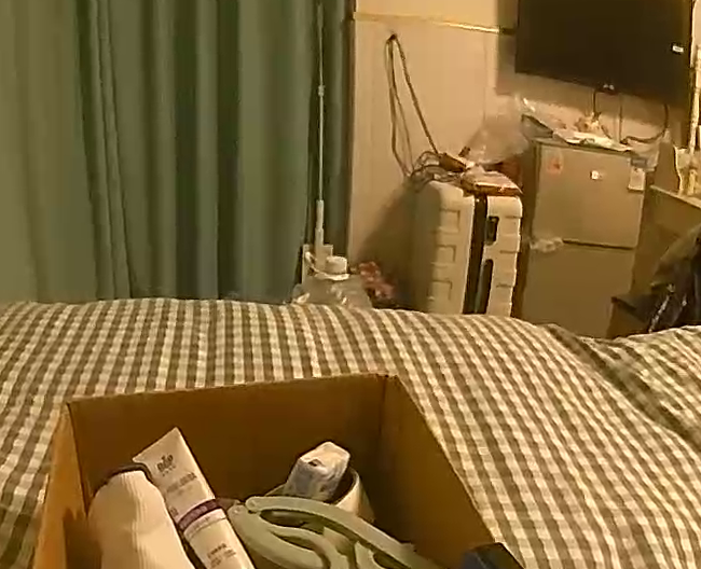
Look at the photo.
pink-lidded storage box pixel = not in the image
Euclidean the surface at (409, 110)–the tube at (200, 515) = 2.09 metres
